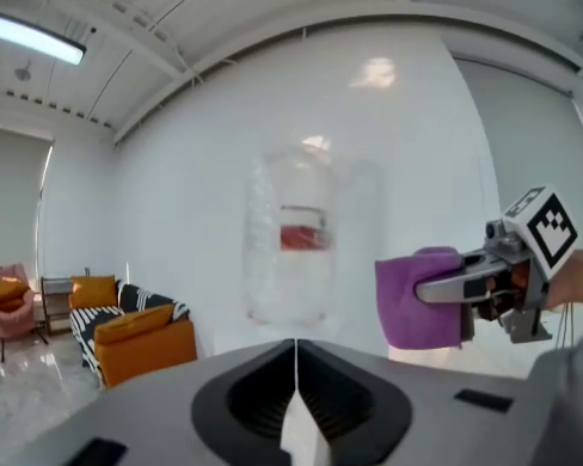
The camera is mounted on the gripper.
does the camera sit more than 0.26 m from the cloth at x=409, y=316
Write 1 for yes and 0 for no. 0
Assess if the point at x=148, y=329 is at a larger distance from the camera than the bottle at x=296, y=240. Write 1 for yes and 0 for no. 1
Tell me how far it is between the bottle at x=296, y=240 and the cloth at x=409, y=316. The estimated distance from the cloth at x=409, y=316 to the bottle at x=296, y=240 is 0.273 m.
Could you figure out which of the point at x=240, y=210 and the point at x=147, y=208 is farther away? Between the point at x=240, y=210 and the point at x=147, y=208, the more distant from the lens is the point at x=147, y=208.
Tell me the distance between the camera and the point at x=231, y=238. The range from the camera to the point at x=231, y=238 is 1.092 m.
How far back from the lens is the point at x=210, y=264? The point at x=210, y=264 sits 1.143 m from the camera.
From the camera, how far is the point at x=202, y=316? The camera depth at the point at x=202, y=316 is 1.143 m.
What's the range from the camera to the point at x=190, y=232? Seen from the camera, the point at x=190, y=232 lies at a depth of 1.254 m.
